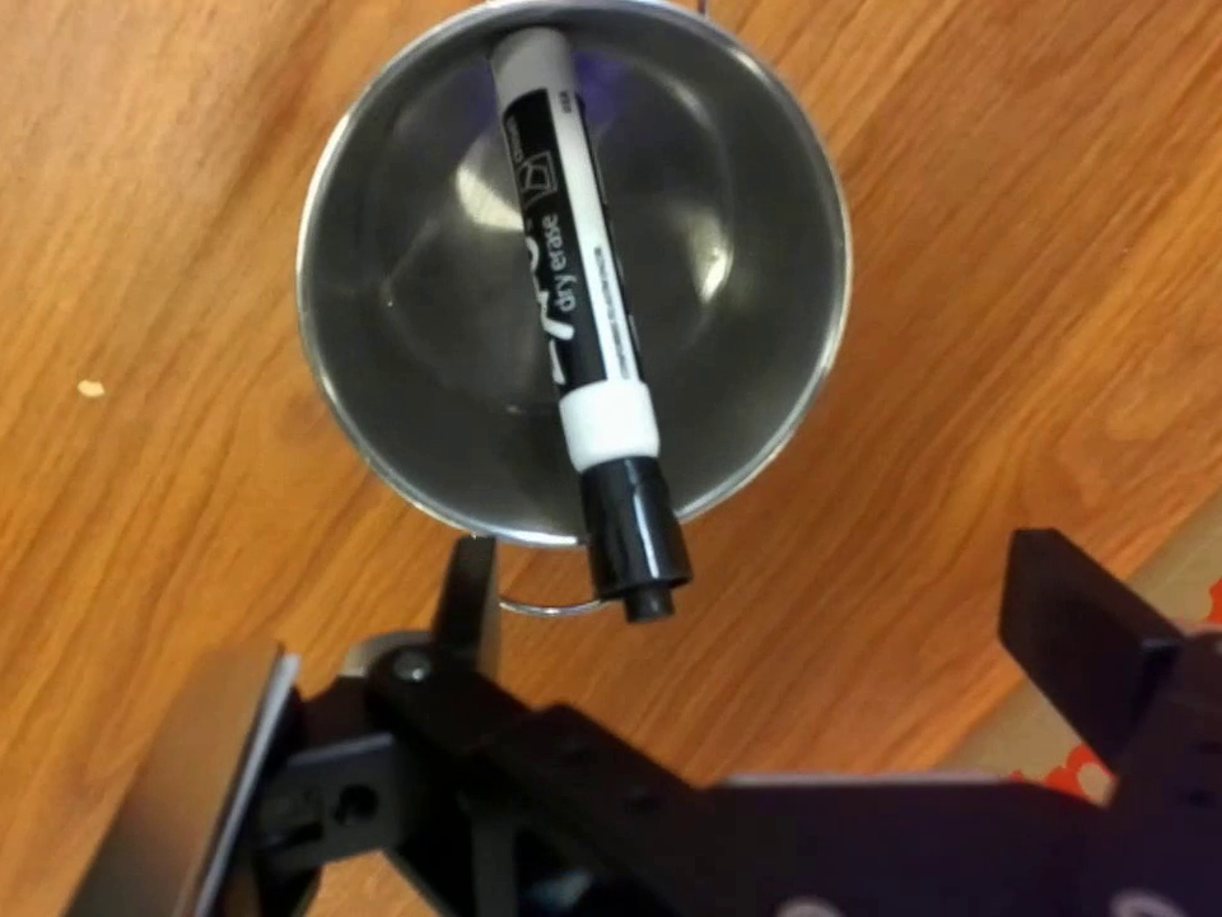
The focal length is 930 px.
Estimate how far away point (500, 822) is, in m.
0.093
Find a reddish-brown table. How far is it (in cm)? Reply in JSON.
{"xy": [98, 256], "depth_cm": 21.5}
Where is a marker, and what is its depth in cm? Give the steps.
Position in the image: (583, 280)
Edges: (548, 333), (629, 316)
Size in the image = √((629 - 548)² + (333 - 316)²) = 83 px
True size ≈ 1.5 cm
Distance = focal length · true size / size in the image = 930 · 1.5 / 83 = 16.8 cm
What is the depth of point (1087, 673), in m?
0.131
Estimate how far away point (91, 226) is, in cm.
21.2
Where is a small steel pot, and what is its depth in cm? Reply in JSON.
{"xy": [371, 336], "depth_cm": 19.6}
